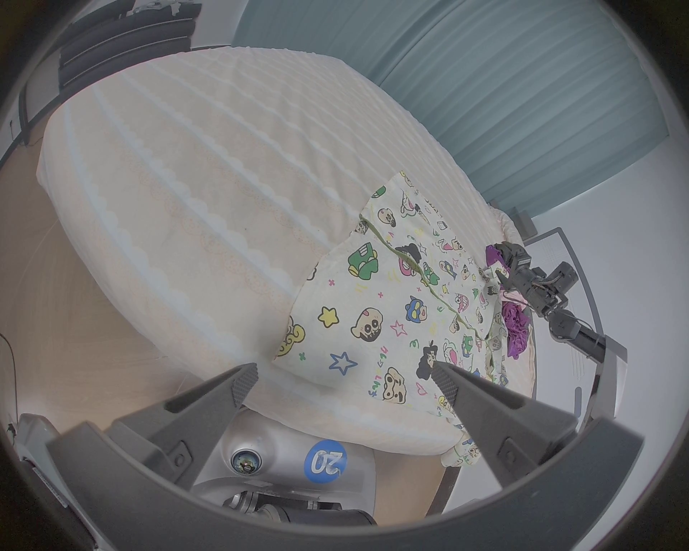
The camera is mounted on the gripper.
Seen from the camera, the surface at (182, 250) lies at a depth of 138 mm.
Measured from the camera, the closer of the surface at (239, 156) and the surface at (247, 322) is the surface at (247, 322).
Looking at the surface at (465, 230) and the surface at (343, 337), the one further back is the surface at (465, 230).
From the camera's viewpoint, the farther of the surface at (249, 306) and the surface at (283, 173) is the surface at (283, 173).
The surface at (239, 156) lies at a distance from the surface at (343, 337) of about 258 mm.
